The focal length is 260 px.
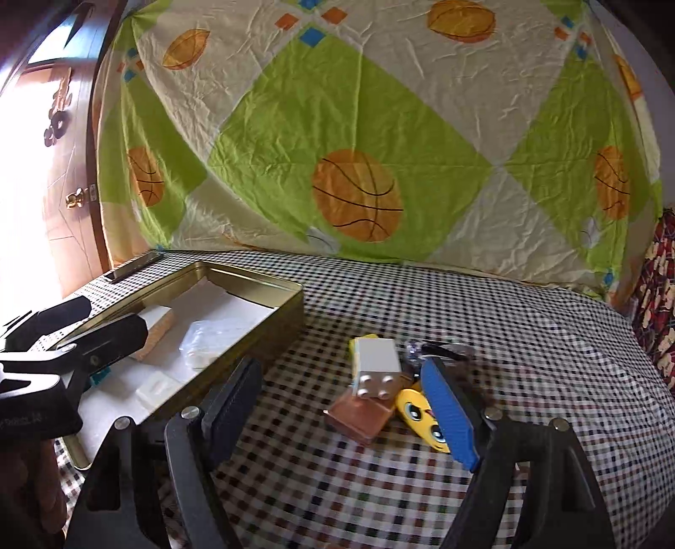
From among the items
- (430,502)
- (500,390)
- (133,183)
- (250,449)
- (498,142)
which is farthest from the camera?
(133,183)

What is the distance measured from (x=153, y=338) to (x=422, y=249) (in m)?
0.42

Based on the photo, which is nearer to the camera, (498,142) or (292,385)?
(292,385)

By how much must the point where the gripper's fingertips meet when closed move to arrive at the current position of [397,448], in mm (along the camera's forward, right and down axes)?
(34, 41, 80)

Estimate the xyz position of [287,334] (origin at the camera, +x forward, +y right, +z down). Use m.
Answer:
(0.264, -0.055, 0.046)

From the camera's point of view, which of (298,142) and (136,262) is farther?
(136,262)

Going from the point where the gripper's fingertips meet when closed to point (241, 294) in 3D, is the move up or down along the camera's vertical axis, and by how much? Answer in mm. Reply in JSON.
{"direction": "up", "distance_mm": 31}

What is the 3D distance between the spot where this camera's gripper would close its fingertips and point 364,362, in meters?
0.06

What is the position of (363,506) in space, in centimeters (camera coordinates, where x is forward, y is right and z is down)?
(12.3, 1.5, 13.7)

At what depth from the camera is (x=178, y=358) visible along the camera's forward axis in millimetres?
229

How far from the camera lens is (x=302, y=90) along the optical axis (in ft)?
1.10

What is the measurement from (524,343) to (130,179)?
0.87 metres

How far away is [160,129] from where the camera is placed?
0.40m

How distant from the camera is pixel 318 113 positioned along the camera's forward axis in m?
0.35

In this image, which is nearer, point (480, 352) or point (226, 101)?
point (480, 352)

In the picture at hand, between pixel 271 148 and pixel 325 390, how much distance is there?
15.54 inches

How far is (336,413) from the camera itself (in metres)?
0.18

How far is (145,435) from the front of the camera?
0.190 ft

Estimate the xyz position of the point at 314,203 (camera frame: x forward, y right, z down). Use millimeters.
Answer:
(428, -45, -150)

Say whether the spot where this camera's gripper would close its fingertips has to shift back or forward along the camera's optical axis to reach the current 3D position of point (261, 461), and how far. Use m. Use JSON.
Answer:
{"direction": "forward", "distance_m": 0.019}

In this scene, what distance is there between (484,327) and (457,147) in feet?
0.92

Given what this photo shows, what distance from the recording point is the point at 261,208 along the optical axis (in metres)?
0.47

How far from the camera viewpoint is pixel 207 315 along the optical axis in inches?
11.87

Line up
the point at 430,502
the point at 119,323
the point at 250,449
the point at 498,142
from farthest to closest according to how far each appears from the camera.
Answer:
the point at 498,142 > the point at 250,449 > the point at 430,502 > the point at 119,323

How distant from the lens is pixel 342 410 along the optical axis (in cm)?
18.0

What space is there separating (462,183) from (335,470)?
0.42 meters

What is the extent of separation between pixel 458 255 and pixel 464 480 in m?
0.37
